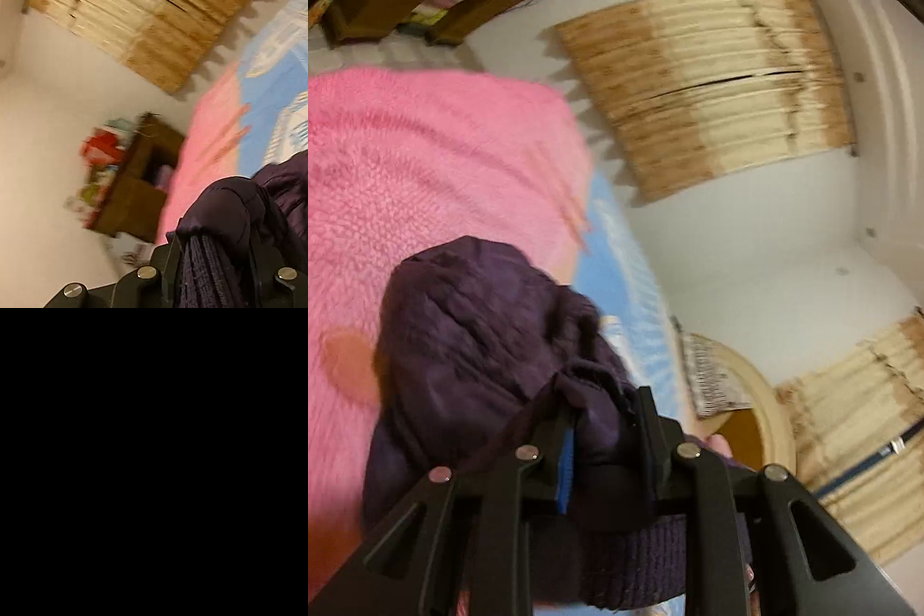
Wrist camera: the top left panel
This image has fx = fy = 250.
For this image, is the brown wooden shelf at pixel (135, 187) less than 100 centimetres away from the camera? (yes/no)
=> no
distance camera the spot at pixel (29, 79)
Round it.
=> 277 centimetres
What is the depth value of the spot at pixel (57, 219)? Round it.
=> 208 centimetres
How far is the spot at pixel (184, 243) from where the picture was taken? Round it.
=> 9 centimetres
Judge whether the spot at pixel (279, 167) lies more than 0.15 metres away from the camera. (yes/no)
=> yes
